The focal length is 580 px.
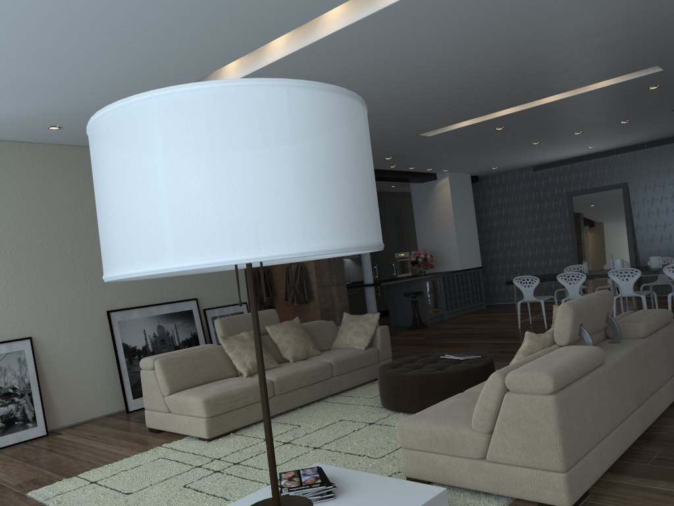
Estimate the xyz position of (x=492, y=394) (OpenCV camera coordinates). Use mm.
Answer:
(800, 732, 3012)

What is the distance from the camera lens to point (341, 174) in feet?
4.17

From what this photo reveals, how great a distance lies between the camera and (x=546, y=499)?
2.85 meters

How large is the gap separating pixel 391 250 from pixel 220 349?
897 centimetres

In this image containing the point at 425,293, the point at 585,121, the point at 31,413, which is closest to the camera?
the point at 31,413

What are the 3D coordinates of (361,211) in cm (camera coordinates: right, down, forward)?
(5, -9, 131)

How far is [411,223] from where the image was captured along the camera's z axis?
591 inches

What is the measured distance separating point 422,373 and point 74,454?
9.96ft

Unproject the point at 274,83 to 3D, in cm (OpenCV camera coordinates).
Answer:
(-13, -34, 119)

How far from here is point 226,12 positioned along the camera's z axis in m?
3.67

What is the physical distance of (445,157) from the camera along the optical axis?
33.9 feet

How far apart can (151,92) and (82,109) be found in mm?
4587

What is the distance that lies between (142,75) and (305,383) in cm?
309

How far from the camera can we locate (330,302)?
9.40 meters

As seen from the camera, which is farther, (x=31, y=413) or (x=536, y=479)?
(x=31, y=413)

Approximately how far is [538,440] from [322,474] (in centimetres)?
111

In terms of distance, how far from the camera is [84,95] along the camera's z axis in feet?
16.0

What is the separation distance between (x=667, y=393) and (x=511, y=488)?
1893 millimetres

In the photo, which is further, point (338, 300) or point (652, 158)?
point (652, 158)

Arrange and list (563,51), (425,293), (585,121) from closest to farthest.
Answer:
(563,51) < (585,121) < (425,293)

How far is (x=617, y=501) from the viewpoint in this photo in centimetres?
291

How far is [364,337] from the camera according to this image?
21.2 ft

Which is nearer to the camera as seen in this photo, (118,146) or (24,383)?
(118,146)
